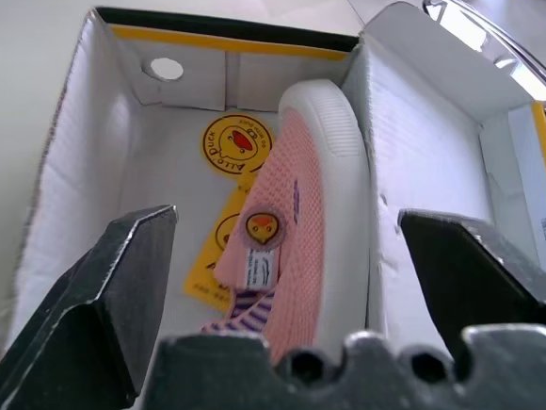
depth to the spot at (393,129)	177 mm.
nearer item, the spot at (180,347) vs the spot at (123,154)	The spot at (180,347).
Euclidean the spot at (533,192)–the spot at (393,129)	90 mm.
